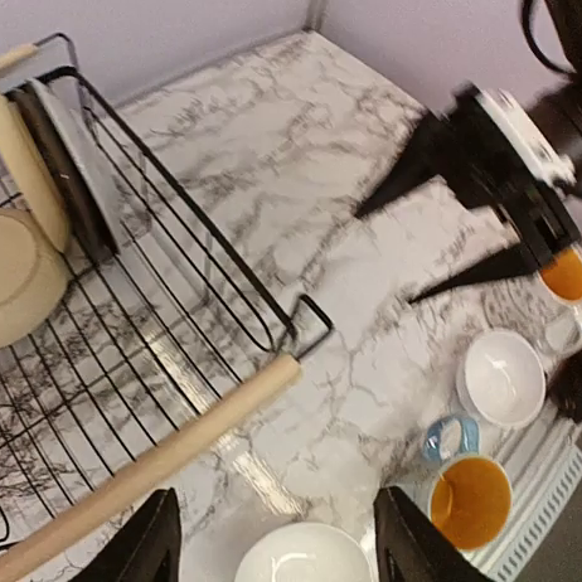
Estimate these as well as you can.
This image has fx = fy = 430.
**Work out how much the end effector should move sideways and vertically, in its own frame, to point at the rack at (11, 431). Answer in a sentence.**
The gripper should go 11.2 inches to the left and 8.2 inches down.

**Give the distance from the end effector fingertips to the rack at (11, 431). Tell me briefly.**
I estimate 16.4 inches.

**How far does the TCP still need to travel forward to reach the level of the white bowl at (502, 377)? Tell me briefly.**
11.9 inches in the pointing direction.

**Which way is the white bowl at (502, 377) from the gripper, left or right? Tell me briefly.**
Right, no doubt.

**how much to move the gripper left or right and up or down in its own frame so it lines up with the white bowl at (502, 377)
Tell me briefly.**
Go 10.5 inches to the right and 7.5 inches down.

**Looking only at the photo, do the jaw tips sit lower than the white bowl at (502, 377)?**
Yes.

